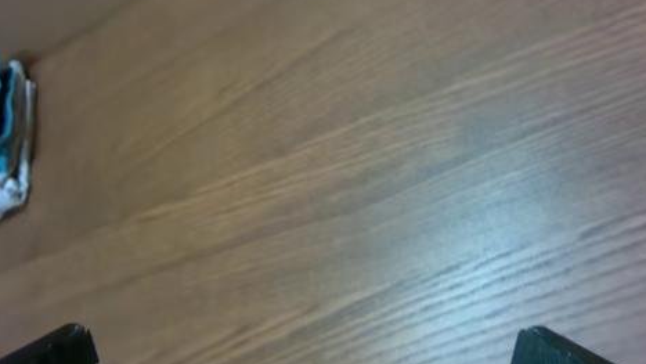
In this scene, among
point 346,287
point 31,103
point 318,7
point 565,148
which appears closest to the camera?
point 565,148

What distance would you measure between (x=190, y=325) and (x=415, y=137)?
295 millimetres

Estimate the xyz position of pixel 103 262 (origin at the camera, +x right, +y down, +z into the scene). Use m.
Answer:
(-0.272, 0.099, 0.540)

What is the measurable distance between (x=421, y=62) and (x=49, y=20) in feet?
2.021

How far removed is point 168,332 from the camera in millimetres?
466

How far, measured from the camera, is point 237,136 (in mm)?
514

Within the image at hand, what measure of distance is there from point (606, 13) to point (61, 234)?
0.664 meters

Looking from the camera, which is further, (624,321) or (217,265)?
(217,265)

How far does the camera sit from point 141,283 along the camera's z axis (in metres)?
0.504

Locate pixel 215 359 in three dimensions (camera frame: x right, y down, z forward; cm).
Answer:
(-10.6, 17.3, 43.3)

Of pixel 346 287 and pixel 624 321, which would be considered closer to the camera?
pixel 624 321

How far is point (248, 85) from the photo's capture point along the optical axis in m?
0.532

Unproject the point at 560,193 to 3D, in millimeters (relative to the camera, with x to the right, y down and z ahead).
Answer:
(184, 9, 354)

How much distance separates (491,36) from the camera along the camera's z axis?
1.381 feet

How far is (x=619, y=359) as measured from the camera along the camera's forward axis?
1.003 ft

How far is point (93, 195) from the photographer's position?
589mm

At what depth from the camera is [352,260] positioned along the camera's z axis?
1.336 ft

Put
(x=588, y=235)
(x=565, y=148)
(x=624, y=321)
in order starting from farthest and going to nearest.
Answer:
(x=565, y=148) > (x=588, y=235) > (x=624, y=321)

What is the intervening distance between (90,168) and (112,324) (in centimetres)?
22.9

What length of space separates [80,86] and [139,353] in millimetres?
437

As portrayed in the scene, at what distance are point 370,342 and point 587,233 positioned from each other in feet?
0.615

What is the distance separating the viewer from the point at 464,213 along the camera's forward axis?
1.245 ft

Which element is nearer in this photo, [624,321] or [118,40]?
[624,321]
